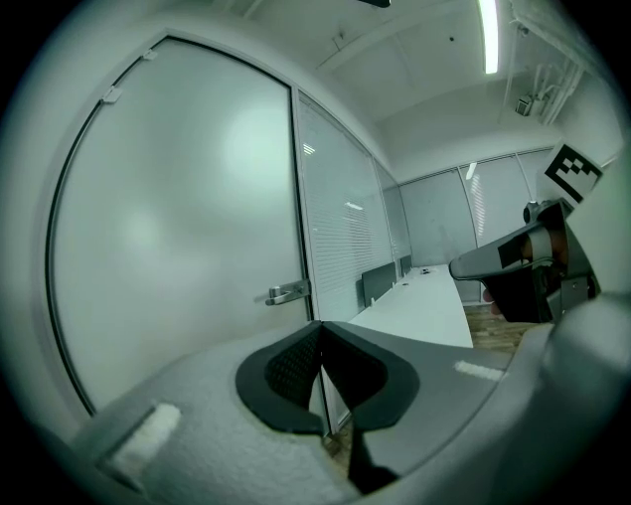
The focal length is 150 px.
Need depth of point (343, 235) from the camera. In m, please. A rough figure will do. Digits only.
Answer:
0.87
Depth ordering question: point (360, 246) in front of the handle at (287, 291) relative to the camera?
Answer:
No
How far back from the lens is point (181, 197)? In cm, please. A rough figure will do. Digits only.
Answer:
33
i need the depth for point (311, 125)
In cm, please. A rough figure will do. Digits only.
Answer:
82
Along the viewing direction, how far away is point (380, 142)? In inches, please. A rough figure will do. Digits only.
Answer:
87
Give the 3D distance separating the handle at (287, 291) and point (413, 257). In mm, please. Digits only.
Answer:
2506
